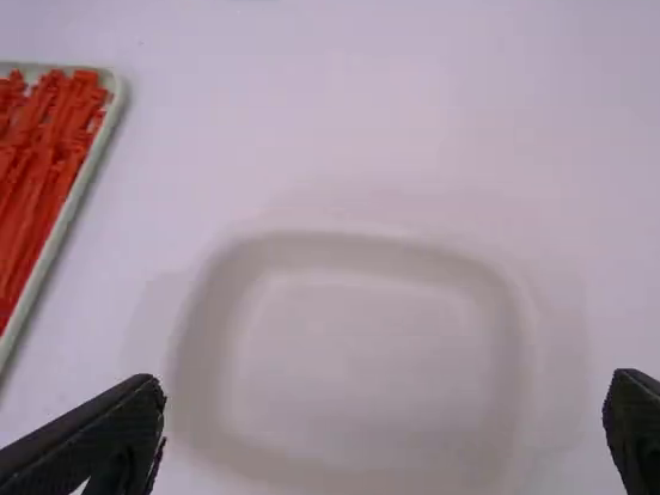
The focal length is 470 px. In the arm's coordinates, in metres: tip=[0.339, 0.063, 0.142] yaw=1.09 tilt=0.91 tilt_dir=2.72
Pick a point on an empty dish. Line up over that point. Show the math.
Empty dish: pixel (360, 342)
Going straight down, the gripper lands at: (416, 432)
Gap right in the image ~ -0.031 m
Gap up in the image ~ 0.049 m
Image right, in the arm's axes = (cos(yaw), sin(yaw)) = (cos(1.09), sin(1.09)) = (0.462, 0.887)
Image up, in the arm's axes = (-sin(yaw), cos(yaw)) = (-0.887, 0.462)
Move = gap right * image right + gap up * image up = -0.031 * (0.462, 0.887) + 0.049 * (-0.887, 0.462) = (-0.058, -0.005) m
New position = tip + move = (0.339, 0.063) + (-0.058, -0.005) = (0.281, 0.058) m
Length of the move = sqrt((-0.058)**2 + (-0.005)**2) = 0.058 m
Lined up before the move (within 0.02 m)? 0.058 >= 0.02, so no
